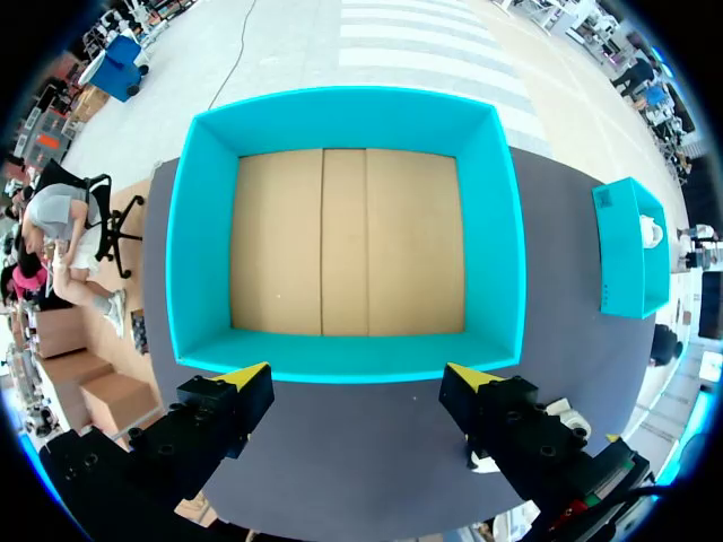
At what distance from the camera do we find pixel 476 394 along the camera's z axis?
0.236 feet

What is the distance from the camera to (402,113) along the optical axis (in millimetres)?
241

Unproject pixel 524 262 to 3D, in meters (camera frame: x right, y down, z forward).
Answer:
(0.167, -0.014, 0.200)

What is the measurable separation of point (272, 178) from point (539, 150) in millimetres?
533

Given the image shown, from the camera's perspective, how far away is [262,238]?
331 mm

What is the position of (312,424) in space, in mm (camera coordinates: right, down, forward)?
(-77, 243, 336)

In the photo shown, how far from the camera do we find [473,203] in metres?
0.29

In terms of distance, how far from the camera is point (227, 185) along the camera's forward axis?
1.011ft

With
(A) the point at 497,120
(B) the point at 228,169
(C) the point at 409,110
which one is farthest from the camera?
(B) the point at 228,169

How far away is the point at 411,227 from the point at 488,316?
163 millimetres

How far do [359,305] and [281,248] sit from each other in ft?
0.45

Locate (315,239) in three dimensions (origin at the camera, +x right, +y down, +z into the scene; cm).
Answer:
(-6.1, -5.2, 33.2)

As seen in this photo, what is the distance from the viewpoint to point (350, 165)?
0.33 meters

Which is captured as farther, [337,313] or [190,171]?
[337,313]

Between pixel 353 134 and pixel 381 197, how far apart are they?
10.1 centimetres

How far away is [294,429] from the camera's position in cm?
33.6

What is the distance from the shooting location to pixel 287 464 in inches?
13.22

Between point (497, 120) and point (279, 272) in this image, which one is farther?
point (279, 272)

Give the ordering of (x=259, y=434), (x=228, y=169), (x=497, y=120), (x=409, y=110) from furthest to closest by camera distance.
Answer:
(x=259, y=434) > (x=228, y=169) > (x=409, y=110) > (x=497, y=120)

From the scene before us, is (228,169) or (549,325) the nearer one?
(228,169)

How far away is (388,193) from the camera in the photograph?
332 millimetres

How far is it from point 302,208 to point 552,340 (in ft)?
1.68

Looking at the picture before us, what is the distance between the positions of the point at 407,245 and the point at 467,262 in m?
0.09
